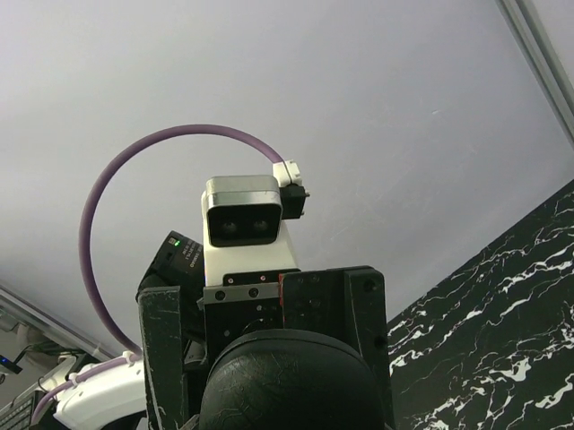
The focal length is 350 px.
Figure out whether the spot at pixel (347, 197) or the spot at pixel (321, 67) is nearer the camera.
spot at pixel (321, 67)
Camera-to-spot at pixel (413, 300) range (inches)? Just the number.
24.0
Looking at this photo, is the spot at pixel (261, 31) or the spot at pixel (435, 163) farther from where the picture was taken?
spot at pixel (435, 163)
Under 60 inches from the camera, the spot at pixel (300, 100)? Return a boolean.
True
